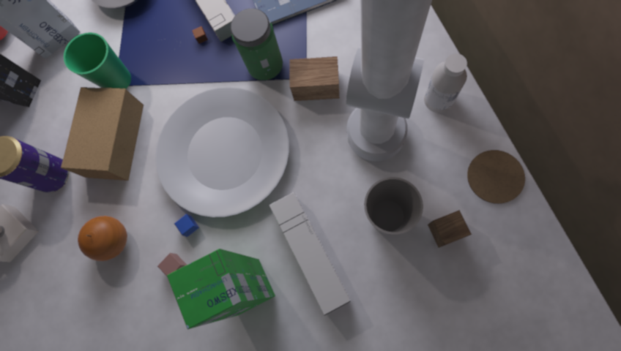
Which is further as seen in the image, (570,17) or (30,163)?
(570,17)

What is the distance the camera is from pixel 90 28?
32.78 inches

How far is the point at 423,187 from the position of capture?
2.271 feet

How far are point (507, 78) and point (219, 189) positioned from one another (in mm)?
737

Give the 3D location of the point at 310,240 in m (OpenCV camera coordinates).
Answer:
(0.001, 0.101, 0.648)

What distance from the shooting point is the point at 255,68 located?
2.357 feet

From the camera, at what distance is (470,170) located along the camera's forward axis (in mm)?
688

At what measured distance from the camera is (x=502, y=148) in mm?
696

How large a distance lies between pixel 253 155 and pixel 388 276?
30.2cm

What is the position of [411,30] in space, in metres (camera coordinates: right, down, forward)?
(0.083, -0.119, 0.344)

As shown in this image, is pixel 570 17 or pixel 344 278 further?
pixel 570 17

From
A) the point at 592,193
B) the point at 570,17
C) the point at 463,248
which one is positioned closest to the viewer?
the point at 463,248

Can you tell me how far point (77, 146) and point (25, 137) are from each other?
6.85 inches

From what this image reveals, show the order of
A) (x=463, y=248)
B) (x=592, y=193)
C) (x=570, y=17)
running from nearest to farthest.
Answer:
(x=463, y=248) < (x=570, y=17) < (x=592, y=193)

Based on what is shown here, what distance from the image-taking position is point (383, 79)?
0.447 m

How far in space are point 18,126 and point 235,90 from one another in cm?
42.3

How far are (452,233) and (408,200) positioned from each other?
0.079 m

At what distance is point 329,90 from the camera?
2.331 ft

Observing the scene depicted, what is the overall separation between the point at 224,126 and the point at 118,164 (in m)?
0.188

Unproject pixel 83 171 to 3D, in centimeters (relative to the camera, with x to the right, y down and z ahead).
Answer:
(-37.8, -0.7, 70.1)

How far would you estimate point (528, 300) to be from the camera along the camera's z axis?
63.5cm

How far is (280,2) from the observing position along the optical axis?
0.790 m
